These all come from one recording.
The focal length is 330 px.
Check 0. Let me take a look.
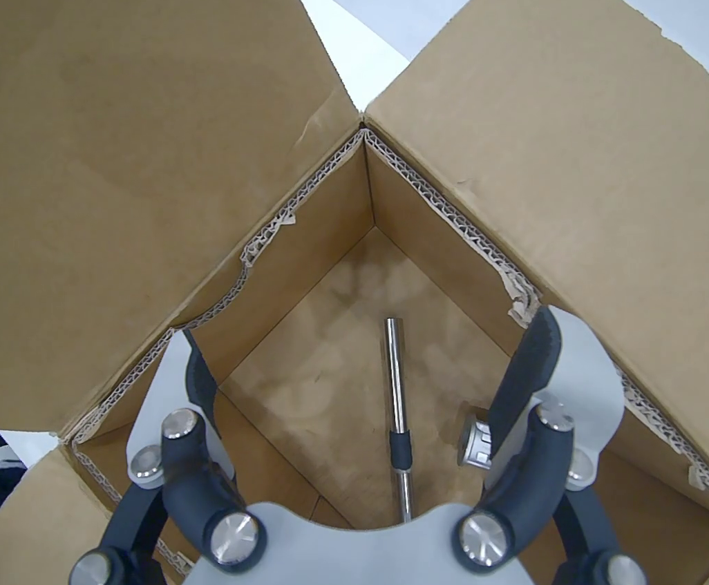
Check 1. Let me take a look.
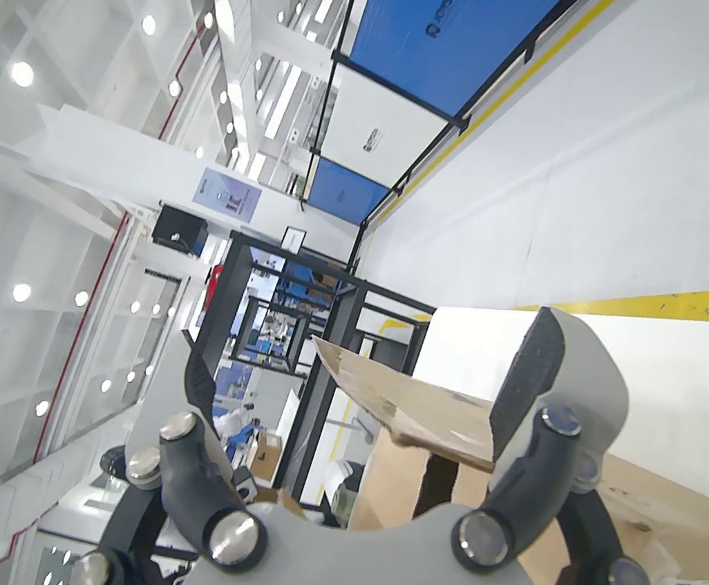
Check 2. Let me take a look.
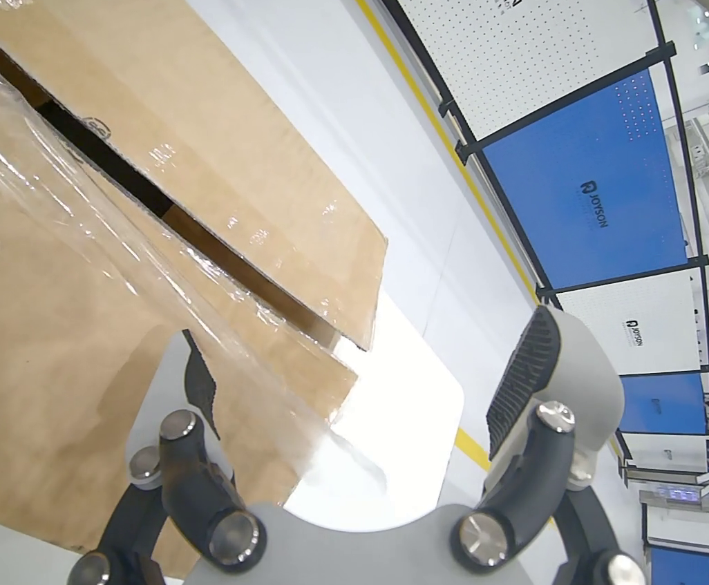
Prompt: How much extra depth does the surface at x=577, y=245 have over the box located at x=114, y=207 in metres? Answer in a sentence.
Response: From the camera, the surface at x=577, y=245 is more distant than the box located at x=114, y=207 by 2.205 m.

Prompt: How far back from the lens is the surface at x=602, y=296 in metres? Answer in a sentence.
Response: Measured from the camera, the surface at x=602, y=296 is 2.529 m away.

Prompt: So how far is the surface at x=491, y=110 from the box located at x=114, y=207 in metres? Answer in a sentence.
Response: The distance separating the surface at x=491, y=110 and the box located at x=114, y=207 is roughly 2.282 m.

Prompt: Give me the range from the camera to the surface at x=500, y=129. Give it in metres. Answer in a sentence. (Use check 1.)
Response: Seen from the camera, the surface at x=500, y=129 lies at a depth of 2.072 m.

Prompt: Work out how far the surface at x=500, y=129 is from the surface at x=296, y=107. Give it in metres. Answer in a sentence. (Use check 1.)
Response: A string stretched from the surface at x=500, y=129 to the surface at x=296, y=107 would measure 3.906 m.

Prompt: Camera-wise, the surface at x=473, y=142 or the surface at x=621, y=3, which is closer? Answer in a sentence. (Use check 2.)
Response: The nearer to the camera, of the surface at x=473, y=142 and the surface at x=621, y=3, is the surface at x=621, y=3.

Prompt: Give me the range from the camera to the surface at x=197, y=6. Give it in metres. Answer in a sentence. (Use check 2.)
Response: The surface at x=197, y=6 appears at a camera distance of 1.050 m.

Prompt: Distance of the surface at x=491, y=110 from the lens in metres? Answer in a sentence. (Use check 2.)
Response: The surface at x=491, y=110 appears at a camera distance of 1.937 m.

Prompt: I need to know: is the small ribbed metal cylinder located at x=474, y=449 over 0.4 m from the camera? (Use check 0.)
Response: no

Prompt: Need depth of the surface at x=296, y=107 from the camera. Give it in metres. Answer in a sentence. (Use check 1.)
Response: Looking through the camera, the surface at x=296, y=107 is about 5.044 m away.

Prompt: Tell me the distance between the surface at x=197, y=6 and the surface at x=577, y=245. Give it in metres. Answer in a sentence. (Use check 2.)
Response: A straight line from the surface at x=197, y=6 to the surface at x=577, y=245 would be 2.561 m long.

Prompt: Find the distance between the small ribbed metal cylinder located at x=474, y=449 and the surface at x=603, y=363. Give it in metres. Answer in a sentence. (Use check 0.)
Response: The real-world distance between the small ribbed metal cylinder located at x=474, y=449 and the surface at x=603, y=363 is approximately 0.223 m.

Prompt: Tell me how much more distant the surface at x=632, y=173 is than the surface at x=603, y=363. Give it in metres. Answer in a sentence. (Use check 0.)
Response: The surface at x=632, y=173 sits deeper in the scene than the surface at x=603, y=363, by 0.059 m.

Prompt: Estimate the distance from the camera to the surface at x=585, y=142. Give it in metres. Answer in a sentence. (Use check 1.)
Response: The range from the camera to the surface at x=585, y=142 is 1.302 m.

